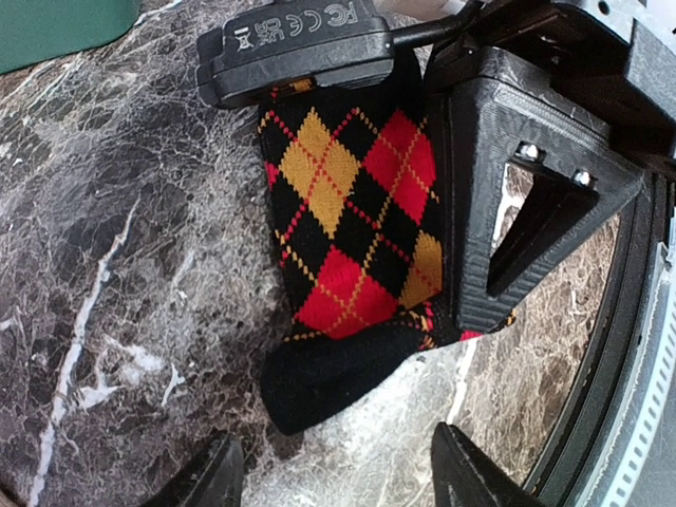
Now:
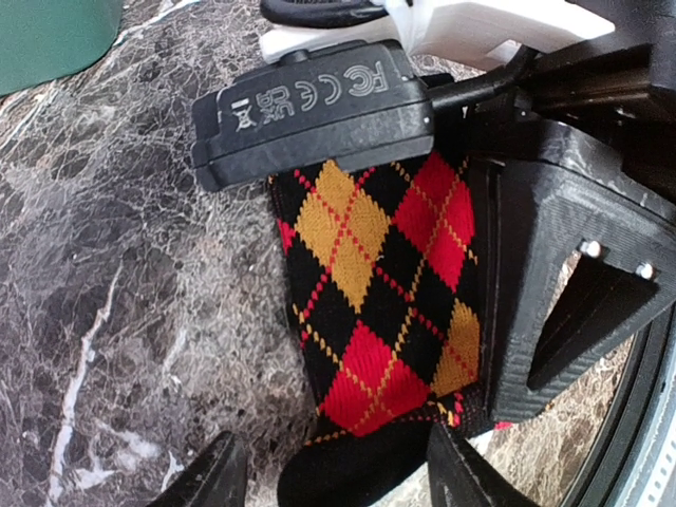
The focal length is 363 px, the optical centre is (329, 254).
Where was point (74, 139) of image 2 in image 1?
[99, 99]
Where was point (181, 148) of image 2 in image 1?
[194, 105]
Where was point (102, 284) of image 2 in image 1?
[121, 214]
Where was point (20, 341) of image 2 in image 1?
[39, 268]
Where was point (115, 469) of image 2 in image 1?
[119, 384]
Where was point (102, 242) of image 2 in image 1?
[123, 179]
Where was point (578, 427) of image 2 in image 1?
[555, 365]
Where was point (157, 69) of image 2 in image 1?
[173, 44]
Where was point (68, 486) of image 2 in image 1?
[71, 406]
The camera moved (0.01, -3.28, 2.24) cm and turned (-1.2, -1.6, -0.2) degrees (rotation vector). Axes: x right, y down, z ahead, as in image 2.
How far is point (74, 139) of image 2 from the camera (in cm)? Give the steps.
Same point in image 1: (99, 99)
Lens distortion: too large to triangulate
Depth by eye ≈ 13.0 cm
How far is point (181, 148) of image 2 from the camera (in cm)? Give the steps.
Same point in image 1: (194, 105)
Lens distortion: too large to triangulate
Depth by eye ≈ 13.9 cm
